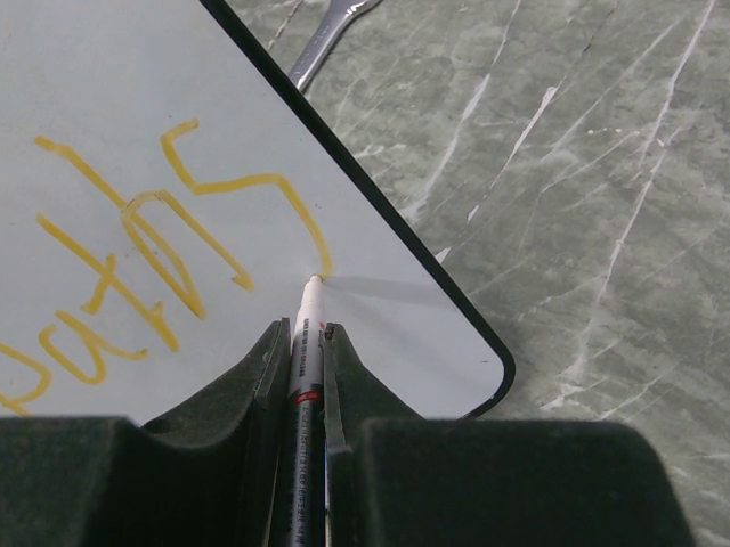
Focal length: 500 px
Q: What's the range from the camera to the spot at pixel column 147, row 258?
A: 165 mm
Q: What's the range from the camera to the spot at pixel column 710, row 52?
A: 264 mm
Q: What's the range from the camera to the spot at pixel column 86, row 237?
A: 156 mm
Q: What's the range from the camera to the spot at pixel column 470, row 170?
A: 300 mm
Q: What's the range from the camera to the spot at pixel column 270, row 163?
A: 154 mm
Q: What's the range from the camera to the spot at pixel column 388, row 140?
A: 328 mm
